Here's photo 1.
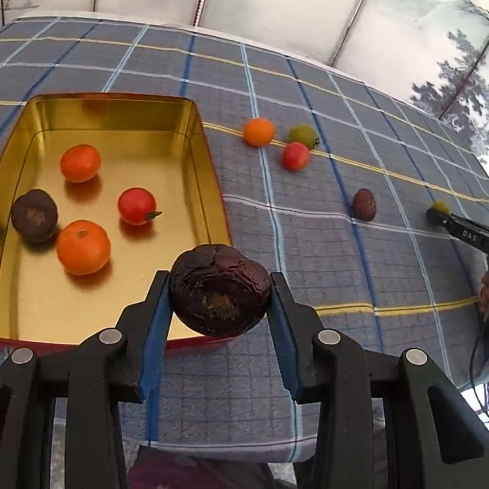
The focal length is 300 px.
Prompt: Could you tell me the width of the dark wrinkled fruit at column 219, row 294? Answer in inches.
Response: Roughly 1.4 in

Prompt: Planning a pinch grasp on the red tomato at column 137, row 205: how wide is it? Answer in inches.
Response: Roughly 1.3 in

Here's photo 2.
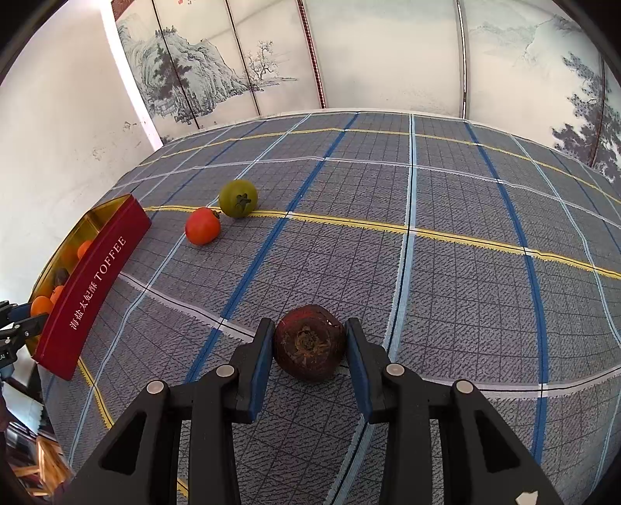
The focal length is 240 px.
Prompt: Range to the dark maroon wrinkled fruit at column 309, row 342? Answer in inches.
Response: Roughly 4.1 in

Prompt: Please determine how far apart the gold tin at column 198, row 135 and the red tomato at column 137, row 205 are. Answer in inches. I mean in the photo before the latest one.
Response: Roughly 3.8 in

